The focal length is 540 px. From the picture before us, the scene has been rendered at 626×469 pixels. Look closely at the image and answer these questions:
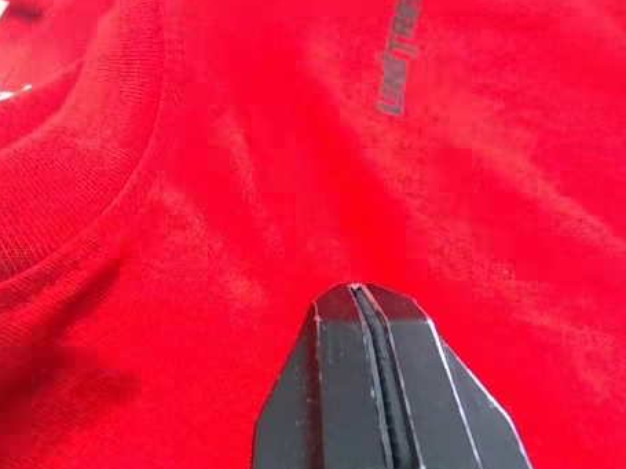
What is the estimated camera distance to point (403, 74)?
135mm

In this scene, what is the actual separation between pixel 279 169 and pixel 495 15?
0.07 meters

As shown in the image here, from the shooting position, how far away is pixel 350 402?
2.44 inches

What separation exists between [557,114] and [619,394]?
0.227 ft

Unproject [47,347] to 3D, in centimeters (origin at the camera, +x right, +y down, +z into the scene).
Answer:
(-4.2, 1.8, 8.3)

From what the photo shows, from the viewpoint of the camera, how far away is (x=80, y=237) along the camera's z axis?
3.51 inches

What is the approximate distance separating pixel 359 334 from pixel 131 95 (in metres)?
0.07

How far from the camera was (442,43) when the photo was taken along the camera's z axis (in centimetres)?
14.0

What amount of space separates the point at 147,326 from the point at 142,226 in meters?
0.02

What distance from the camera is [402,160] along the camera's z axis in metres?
0.12

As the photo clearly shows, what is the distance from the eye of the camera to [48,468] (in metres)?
0.08

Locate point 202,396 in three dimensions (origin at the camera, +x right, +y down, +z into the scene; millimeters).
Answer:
(-19, 27, 89)

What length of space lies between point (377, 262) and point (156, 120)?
0.170 ft

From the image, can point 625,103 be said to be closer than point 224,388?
No

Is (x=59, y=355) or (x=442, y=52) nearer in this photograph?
(x=59, y=355)

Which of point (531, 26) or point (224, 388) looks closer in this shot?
point (224, 388)

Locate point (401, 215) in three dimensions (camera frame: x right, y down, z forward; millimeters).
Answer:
(18, -4, 113)

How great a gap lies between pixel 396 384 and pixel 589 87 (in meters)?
0.11

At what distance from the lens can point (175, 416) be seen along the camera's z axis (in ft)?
0.29

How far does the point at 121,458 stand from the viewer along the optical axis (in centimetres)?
8.2

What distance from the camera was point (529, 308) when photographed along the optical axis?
0.10 metres
